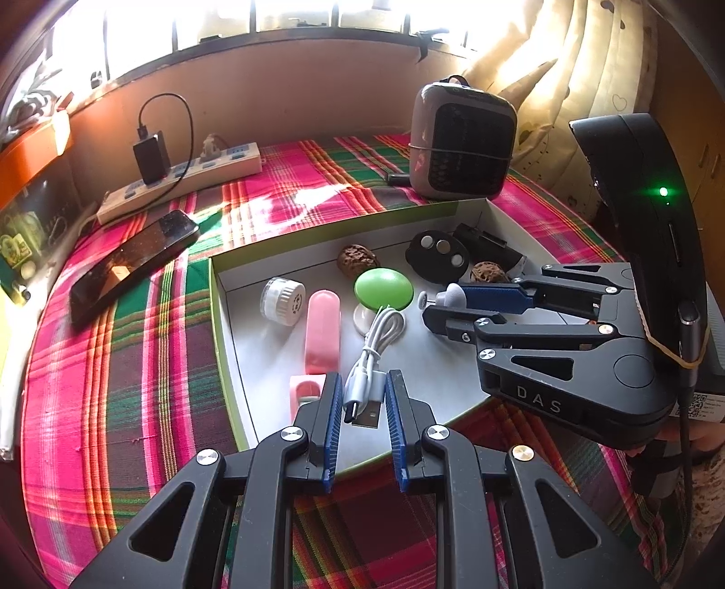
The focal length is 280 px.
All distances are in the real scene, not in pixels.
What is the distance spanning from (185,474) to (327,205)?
256mm

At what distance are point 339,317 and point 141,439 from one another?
0.478 ft

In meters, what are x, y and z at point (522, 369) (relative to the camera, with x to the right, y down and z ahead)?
(0.059, 0.022, 0.088)

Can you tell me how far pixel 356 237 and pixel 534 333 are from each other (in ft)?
0.47

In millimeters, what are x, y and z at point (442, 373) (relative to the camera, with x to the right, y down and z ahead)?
(47, 39, 157)

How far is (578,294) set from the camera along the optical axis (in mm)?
121

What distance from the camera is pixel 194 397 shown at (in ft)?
0.45

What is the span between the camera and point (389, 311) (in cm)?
13.9

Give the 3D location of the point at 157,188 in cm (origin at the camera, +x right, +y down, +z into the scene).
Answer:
(-26.6, -15.5, 26.5)

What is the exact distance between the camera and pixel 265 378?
0.15m

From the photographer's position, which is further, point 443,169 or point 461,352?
point 443,169

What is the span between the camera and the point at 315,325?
145mm

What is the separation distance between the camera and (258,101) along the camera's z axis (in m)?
0.36

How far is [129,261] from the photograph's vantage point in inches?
7.59

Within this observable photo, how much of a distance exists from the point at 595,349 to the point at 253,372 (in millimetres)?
167

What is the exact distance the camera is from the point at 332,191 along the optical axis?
0.28 m

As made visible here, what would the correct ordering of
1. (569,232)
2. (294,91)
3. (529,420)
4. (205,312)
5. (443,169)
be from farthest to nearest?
(294,91), (569,232), (443,169), (205,312), (529,420)

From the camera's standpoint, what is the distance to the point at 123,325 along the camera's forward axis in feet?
0.53

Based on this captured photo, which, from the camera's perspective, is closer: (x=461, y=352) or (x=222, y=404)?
(x=222, y=404)

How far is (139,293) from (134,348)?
5.7 cm

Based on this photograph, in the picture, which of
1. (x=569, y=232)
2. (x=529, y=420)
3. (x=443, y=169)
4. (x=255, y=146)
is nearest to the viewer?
(x=529, y=420)

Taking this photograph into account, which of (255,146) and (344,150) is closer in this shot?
(255,146)

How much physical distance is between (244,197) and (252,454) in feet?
0.93
